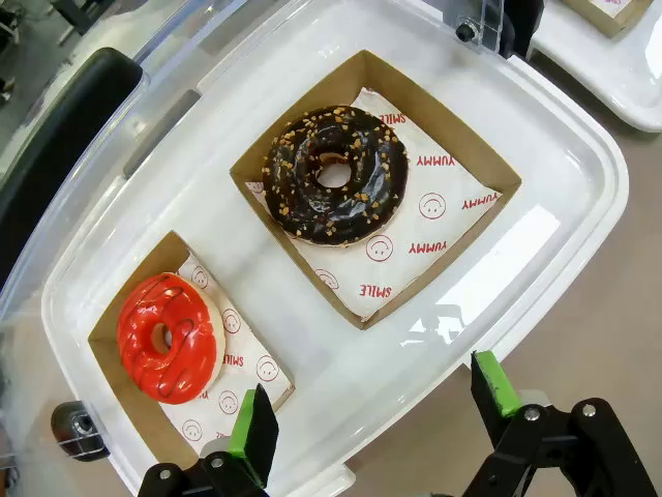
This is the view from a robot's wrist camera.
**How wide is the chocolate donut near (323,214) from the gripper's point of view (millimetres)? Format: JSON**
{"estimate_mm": 92}

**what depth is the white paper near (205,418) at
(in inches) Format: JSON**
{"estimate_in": 9.9}

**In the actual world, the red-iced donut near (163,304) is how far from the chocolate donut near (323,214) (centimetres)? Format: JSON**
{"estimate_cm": 12.7}

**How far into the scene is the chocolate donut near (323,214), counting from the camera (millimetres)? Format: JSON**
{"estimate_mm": 227}

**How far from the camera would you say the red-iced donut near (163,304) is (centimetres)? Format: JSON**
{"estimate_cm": 24.2}

